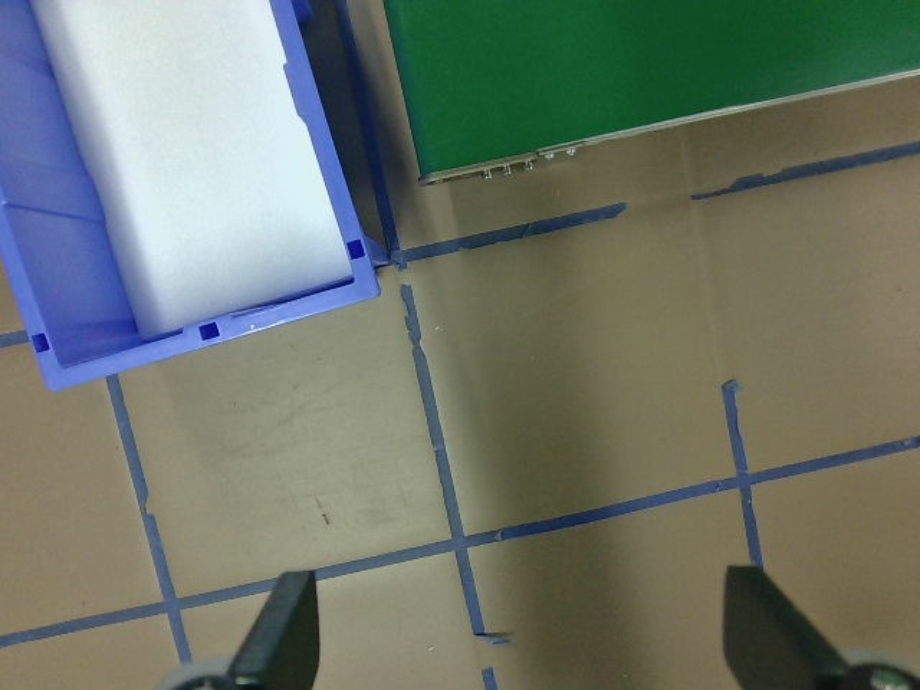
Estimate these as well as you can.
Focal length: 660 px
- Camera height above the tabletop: 0.528 m.
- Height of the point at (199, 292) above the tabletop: 0.035 m.
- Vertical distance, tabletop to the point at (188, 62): 0.032 m.
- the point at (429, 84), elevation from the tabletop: 0.070 m.
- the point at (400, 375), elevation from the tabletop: 0.000 m.
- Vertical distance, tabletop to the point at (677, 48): 0.071 m.
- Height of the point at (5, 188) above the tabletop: 0.134 m.
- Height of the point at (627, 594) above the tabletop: 0.000 m.
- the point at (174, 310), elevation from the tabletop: 0.035 m.
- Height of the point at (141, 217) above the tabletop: 0.034 m.
